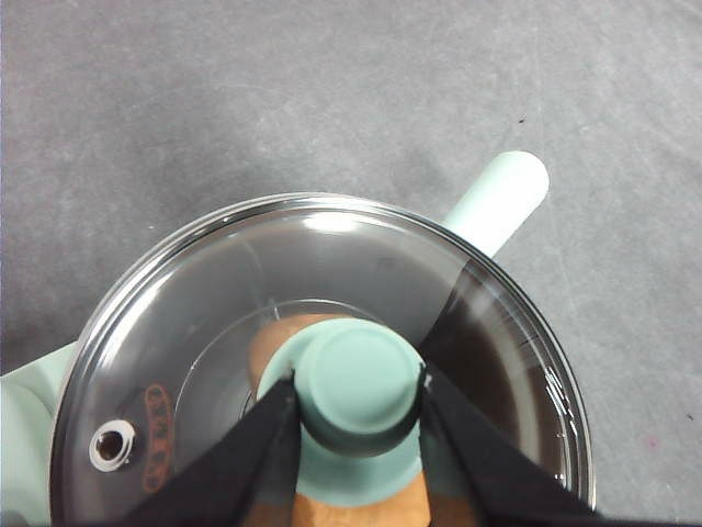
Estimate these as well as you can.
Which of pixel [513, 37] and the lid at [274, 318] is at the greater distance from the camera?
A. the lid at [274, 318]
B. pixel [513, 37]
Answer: B
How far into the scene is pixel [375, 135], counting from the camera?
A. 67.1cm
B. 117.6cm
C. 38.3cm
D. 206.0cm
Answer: C
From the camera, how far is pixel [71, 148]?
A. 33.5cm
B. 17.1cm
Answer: A
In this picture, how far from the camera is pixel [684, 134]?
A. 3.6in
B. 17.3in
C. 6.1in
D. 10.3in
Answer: B
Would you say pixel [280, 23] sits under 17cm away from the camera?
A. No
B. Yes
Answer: A
